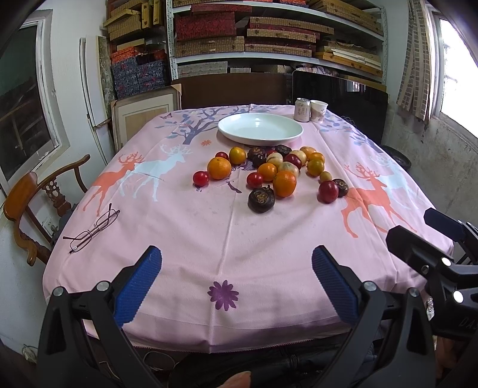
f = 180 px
Suppose you stand behind the camera facing the same way. Which shoulder, right or left, is the paper cup at column 317, row 106 closer to?
A) left B) right
B)
If the red tomato at column 201, row 177 were nudged slightly to the right from the camera's view, would the red tomato at column 201, row 177 and the paper cup at column 317, row 106 end up closer together or further apart?
A) closer together B) further apart
A)
If the picture were flipped upside down, would the paper cup at column 317, row 106 be below the large orange at column 220, row 167?
A) no B) yes
B)
